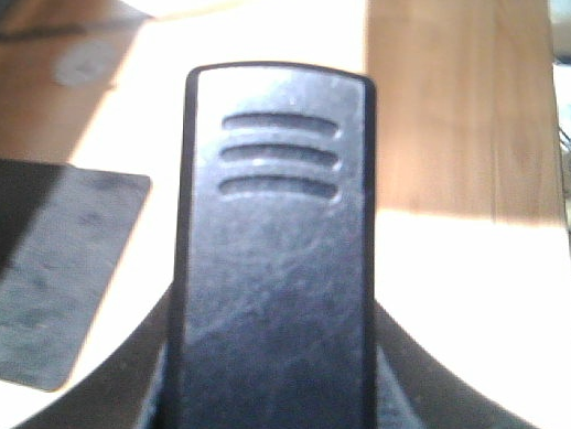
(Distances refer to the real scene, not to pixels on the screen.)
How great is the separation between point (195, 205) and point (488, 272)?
0.303 metres

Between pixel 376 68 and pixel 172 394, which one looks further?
pixel 376 68

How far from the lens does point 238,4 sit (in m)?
0.559

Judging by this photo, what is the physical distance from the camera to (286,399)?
6.9cm

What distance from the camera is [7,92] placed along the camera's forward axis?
0.568 meters

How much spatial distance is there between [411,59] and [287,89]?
1.331ft

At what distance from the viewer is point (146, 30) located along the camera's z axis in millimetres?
572

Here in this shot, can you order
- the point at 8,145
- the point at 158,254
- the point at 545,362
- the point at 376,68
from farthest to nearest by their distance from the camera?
the point at 8,145 > the point at 376,68 > the point at 158,254 > the point at 545,362

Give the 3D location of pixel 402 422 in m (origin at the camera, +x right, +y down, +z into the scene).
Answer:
(0.014, 0.025, 0.068)

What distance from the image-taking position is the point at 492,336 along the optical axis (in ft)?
1.067

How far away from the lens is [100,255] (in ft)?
1.375

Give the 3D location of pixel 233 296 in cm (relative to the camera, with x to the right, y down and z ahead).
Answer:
(-0.7, 1.1, 7.4)

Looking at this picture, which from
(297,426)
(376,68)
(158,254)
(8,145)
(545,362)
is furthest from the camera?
(8,145)

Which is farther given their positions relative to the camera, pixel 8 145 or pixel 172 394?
pixel 8 145

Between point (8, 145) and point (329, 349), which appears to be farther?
point (8, 145)

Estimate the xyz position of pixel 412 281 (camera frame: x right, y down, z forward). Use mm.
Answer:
(79, 42, 350)

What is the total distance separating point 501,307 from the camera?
0.333 metres

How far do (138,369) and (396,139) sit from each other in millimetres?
358

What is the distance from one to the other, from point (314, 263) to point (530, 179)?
0.337m

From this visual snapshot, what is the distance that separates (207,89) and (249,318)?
0.113 feet

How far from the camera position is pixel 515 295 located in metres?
0.335

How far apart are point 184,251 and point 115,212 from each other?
38.3 cm

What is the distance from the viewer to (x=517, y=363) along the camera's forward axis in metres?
0.316
